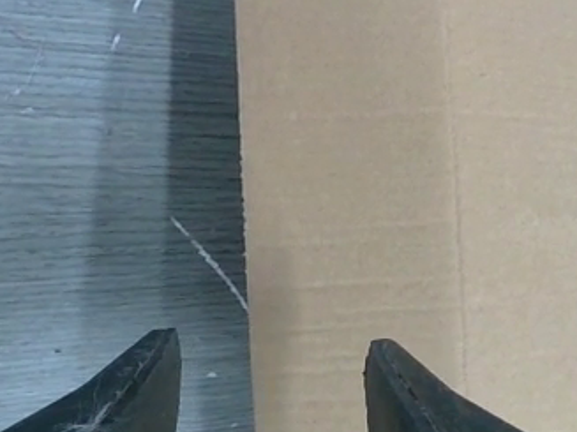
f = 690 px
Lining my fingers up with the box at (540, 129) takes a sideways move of 7.9 cm to the right.
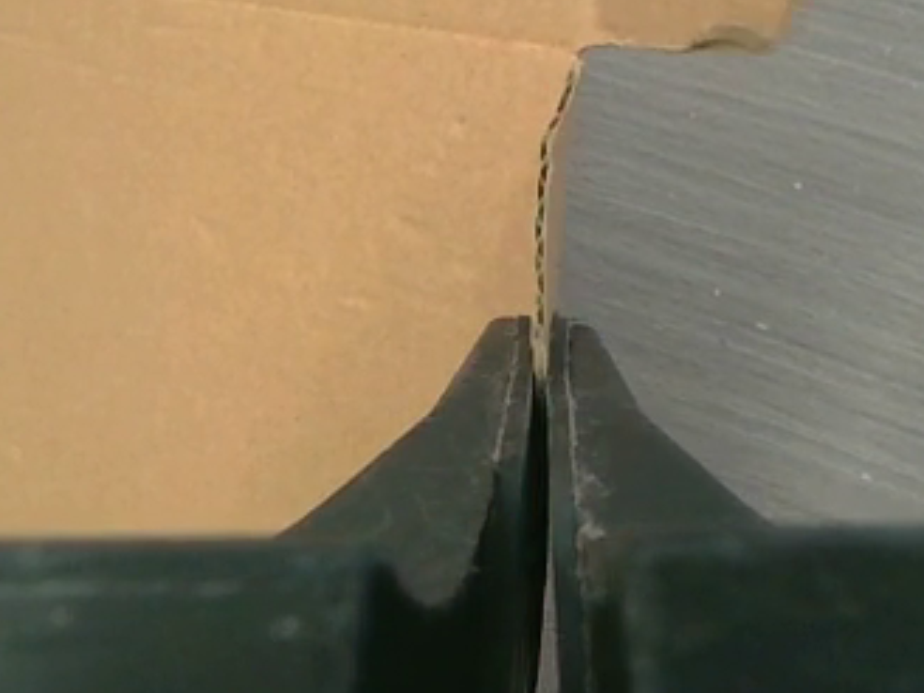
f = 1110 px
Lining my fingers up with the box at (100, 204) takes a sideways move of 9.2 cm to the left.
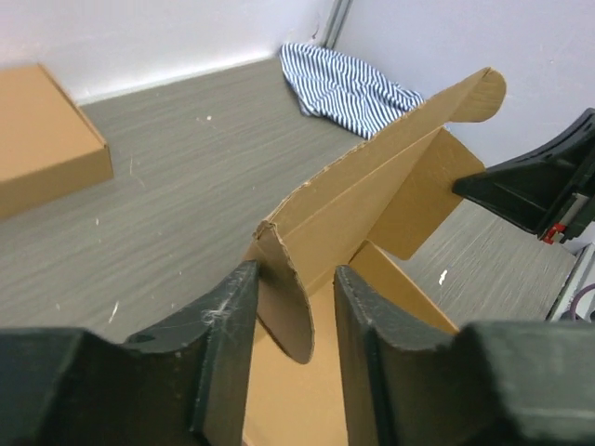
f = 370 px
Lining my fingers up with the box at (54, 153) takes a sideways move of 28.2 cm to the left.
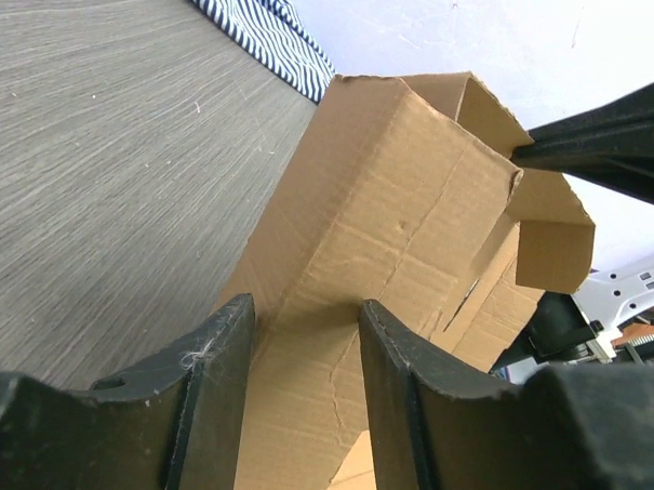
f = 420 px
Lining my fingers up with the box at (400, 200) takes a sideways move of 3.2 cm to the right.
